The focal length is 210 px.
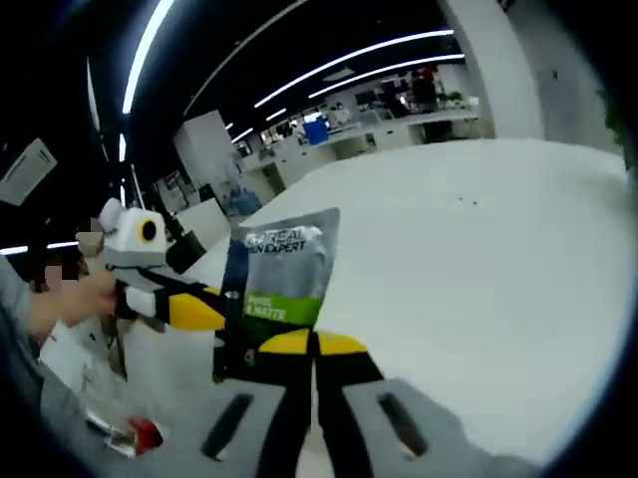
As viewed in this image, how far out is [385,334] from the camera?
0.611ft

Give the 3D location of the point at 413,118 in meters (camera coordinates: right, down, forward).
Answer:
(1.268, -1.550, 2.166)

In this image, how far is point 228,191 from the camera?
404.2 centimetres

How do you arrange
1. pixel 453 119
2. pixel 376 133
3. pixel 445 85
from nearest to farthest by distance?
pixel 453 119
pixel 376 133
pixel 445 85

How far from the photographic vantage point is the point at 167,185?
407.9 cm

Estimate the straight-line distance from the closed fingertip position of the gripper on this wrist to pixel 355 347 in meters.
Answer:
0.04

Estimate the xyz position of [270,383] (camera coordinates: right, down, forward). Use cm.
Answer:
(-1.7, 5.5, 6.3)

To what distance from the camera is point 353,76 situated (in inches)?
154.86

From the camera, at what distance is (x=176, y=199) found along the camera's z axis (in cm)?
416.6

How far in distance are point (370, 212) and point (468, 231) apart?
0.686ft

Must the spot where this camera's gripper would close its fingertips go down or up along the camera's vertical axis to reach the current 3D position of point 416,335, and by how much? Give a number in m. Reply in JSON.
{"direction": "down", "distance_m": 0.039}

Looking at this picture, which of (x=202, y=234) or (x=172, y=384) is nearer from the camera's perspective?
(x=172, y=384)

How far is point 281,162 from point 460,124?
2.66m

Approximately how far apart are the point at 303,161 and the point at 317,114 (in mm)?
3197

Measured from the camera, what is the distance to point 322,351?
87 millimetres

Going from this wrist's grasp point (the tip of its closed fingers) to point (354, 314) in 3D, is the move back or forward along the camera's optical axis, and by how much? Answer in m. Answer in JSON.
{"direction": "forward", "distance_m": 0.098}

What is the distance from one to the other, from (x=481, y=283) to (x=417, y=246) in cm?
11.5

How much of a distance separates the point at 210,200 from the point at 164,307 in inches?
82.18

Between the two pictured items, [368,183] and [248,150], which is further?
[248,150]

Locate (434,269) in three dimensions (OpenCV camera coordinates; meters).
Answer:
(0.147, 0.039, 0.227)

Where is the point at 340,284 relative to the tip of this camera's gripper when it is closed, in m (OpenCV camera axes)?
(0.023, 0.008, 0.150)

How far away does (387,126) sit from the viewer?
1872 mm

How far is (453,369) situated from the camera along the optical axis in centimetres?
12.1

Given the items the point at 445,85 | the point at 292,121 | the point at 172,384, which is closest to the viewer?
the point at 172,384

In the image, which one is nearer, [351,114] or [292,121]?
[351,114]

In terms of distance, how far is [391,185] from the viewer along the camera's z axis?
0.50 m
